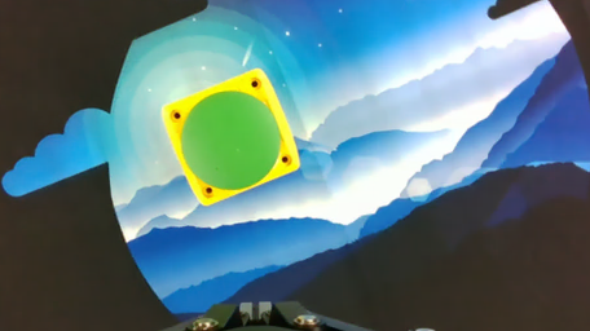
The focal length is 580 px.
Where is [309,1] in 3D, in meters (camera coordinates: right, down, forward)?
(0.011, -0.118, 0.422)

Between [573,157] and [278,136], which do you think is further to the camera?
[573,157]

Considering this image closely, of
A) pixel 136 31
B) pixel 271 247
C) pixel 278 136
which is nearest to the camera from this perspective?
pixel 278 136

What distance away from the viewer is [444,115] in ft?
1.452

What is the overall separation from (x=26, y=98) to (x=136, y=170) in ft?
0.305

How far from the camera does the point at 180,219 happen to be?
17.10 inches

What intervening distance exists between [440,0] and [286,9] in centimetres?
11.2

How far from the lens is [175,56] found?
41.8 cm

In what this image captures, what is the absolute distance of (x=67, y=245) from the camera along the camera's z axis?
0.429 meters

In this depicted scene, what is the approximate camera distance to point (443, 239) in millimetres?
456

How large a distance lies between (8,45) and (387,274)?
32.6cm

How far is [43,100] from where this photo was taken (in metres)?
0.413

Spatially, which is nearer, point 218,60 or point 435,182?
point 218,60

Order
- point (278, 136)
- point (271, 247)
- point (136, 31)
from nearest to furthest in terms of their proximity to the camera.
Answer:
point (278, 136), point (136, 31), point (271, 247)

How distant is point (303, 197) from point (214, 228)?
0.071 metres

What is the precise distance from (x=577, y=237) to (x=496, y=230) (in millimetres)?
64

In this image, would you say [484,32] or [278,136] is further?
[484,32]

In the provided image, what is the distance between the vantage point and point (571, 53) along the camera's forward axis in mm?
445

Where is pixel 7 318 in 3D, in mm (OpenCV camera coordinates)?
(-218, 116, 432)

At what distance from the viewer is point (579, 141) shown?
0.455 meters

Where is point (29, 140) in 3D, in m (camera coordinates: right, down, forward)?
(-0.193, -0.018, 0.416)

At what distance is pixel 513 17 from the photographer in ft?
1.434

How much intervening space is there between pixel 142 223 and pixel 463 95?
0.257 metres
